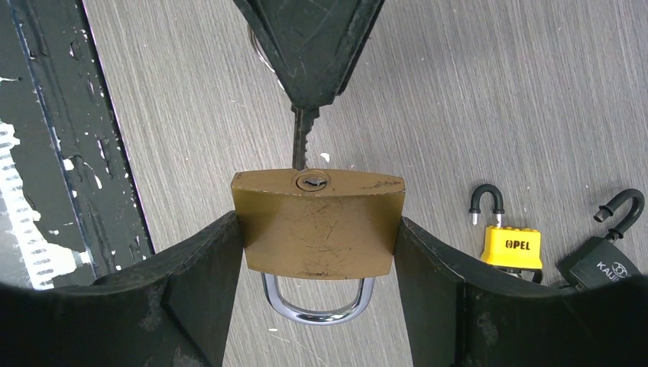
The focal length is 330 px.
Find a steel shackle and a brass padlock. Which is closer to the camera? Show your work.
Steel shackle: at (318, 317), depth: about 17.8 cm
Brass padlock: at (318, 222), depth: about 12.9 cm
Depths: 12.9 < 17.8
Closer: brass padlock
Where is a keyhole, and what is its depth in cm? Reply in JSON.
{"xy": [312, 180], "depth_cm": 12.9}
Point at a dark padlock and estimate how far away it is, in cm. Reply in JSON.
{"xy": [607, 260], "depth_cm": 30.6}
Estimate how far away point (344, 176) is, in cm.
13.2
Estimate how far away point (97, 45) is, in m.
0.318
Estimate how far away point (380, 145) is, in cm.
32.3
